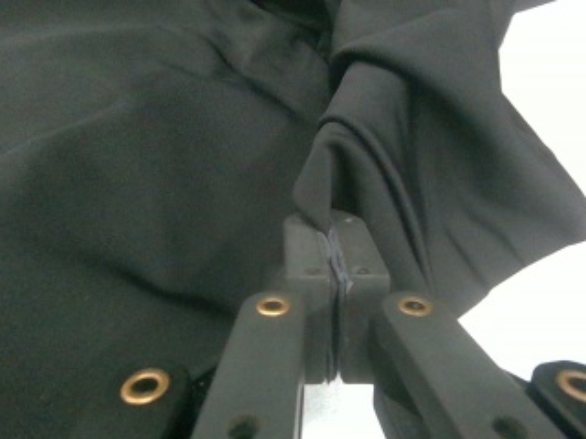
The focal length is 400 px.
Is point x=530, y=244 nearer the camera than point x=579, y=353 is?
(a) No
(b) Yes
a
Can you estimate how far point x=352, y=160 is from point x=231, y=200?
(a) 2.5 cm
(b) 3.8 cm
(c) 1.6 cm
(d) 5.8 cm
b
Figure out whether point x=506, y=192 or point x=231, y=200 is nearer the camera.
(a) point x=506, y=192
(b) point x=231, y=200
b
what depth is point x=330, y=139 at
(a) 23.6 cm
(b) 11.7 cm
(c) 47.8 cm
(d) 96.8 cm
b
I'd like the distance from the camera to point x=552, y=293.
(a) 12.9 cm
(b) 18.1 cm
(c) 25.5 cm
a
How far is point x=352, y=160 from where the picture was taken?
(a) 4.1 cm
(b) 7.0 cm
(c) 2.5 cm
(d) 11.7 cm
d
